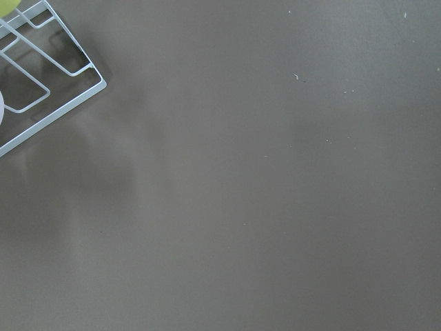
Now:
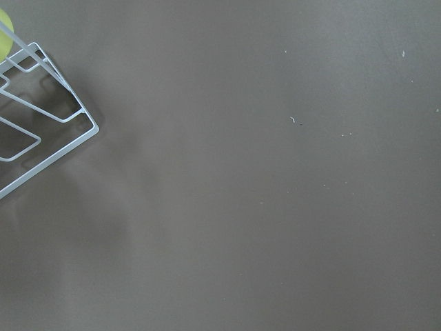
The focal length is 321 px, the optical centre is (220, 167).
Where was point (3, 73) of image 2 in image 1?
[16, 29]
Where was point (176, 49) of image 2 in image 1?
[182, 9]
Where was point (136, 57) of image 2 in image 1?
[143, 15]
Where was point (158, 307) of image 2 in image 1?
[163, 255]
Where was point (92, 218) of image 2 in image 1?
[100, 169]
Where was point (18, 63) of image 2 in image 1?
[31, 19]
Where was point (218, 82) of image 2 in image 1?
[224, 40]
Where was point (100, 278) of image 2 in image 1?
[108, 226]
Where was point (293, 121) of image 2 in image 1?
[296, 78]
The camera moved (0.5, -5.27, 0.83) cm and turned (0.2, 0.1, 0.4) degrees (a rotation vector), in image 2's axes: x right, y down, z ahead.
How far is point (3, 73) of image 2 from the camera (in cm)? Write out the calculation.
Match in image 1: (16, 29)
Lens distortion: small
Without the rotation = (16, 29) rotated by (-0.2, -0.1, -0.4) degrees = (15, 32)
Parallax in y = 32 - 73 = -41 px
Pixels from centre = 32 - 167 = -135 px
Depth = (focal length × move down - pixels from centre × move ahead) / parallax = (321 × (-5.27) - (-135) × 0.83) / (-41) = (-1691.67 - (-112.05)) / (-41) = -1579.62 / (-41) = 38.5 cm
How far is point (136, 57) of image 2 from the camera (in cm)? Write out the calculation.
Match in image 1: (143, 15)
Lens distortion: small
Without the rotation = (143, 15) rotated by (-0.2, -0.1, -0.4) degrees = (141, 17)
Parallax in y = 17 - 57 = -40 px
Pixels from centre = 17 - 167 = -150 px
Depth = (focal length × move down - pixels from centre × move ahead) / parallax = (321 × (-5.27) - (-150) × 0.83) / (-40) = (-1691.67 - (-124.5)) / (-40) = -1567.17 / (-40) = 39.2 cm
